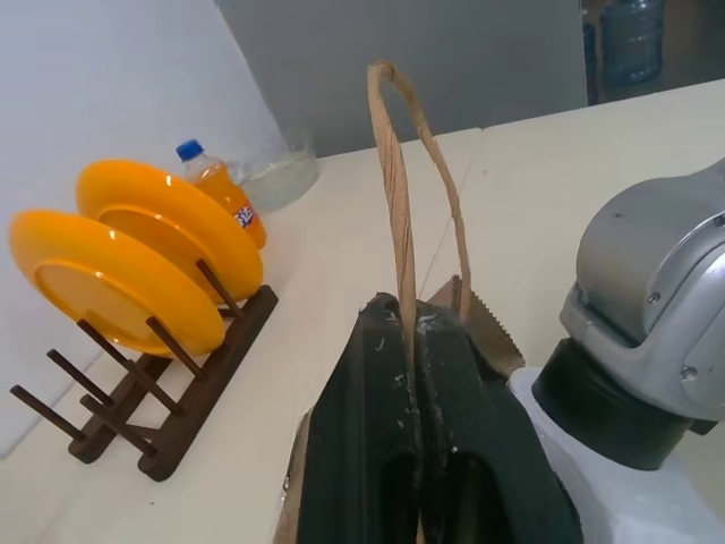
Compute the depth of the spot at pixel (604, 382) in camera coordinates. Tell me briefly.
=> In this image, the depth of the spot at pixel (604, 382) is roughly 0.151 metres.
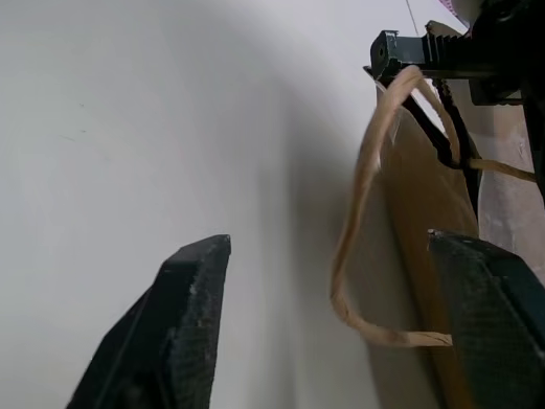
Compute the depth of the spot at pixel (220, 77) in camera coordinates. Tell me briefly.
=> In this image, the depth of the spot at pixel (220, 77) is roughly 0.226 metres.
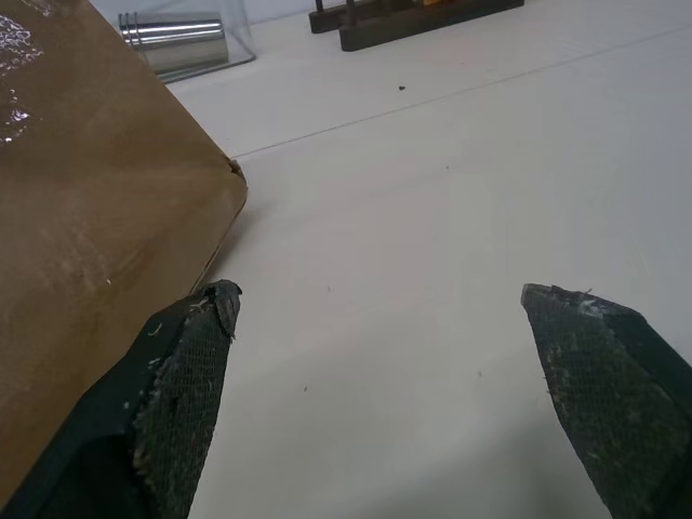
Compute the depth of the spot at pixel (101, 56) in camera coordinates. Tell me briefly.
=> In this image, the depth of the spot at pixel (101, 56) is roughly 0.161 metres.
